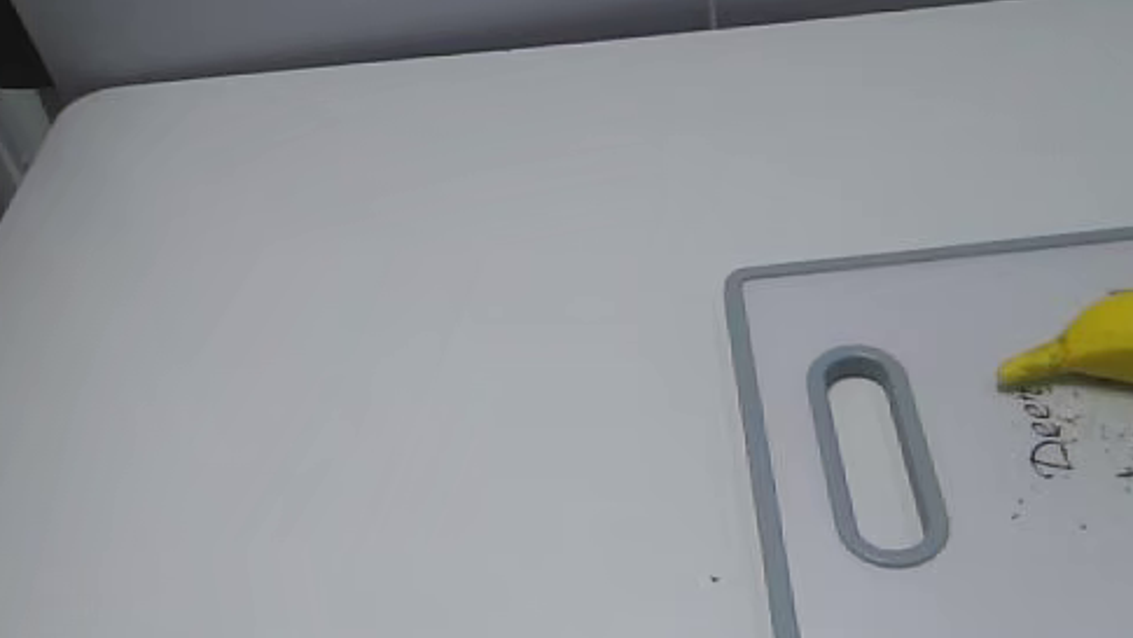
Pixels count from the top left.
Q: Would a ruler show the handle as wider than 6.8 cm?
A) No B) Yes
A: A
